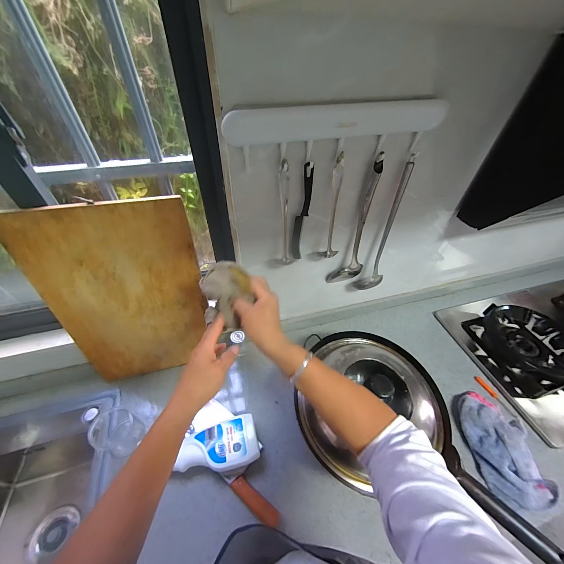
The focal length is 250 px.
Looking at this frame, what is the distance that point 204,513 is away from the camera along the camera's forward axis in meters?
0.513

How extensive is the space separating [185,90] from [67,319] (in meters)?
0.520

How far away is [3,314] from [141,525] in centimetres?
59.8

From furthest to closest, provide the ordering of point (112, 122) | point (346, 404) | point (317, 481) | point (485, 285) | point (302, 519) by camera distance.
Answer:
point (112, 122) → point (485, 285) → point (317, 481) → point (302, 519) → point (346, 404)

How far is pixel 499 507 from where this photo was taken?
0.420 meters

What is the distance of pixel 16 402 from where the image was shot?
649 mm

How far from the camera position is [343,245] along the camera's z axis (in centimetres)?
63.2

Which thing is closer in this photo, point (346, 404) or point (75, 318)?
point (346, 404)

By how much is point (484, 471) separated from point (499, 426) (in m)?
0.106

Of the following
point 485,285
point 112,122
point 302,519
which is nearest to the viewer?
point 302,519

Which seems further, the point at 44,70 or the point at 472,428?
the point at 472,428

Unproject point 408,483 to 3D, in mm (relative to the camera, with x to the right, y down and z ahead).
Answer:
(132, 211, 256)

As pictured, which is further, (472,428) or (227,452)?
(472,428)

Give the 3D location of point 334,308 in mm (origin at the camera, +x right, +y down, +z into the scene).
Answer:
(173, 86, 810)

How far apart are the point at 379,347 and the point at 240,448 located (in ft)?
1.376

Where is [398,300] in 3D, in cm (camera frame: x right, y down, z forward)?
(42.0, 6.8, 88.1)

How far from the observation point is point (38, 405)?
0.647m

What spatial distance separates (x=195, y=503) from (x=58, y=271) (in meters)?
0.557

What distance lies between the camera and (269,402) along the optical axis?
0.673 metres

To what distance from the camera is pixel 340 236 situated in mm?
618

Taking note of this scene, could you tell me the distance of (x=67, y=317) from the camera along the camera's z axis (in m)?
0.533

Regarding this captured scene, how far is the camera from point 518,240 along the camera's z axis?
97.0 cm

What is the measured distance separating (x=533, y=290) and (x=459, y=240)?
327 mm
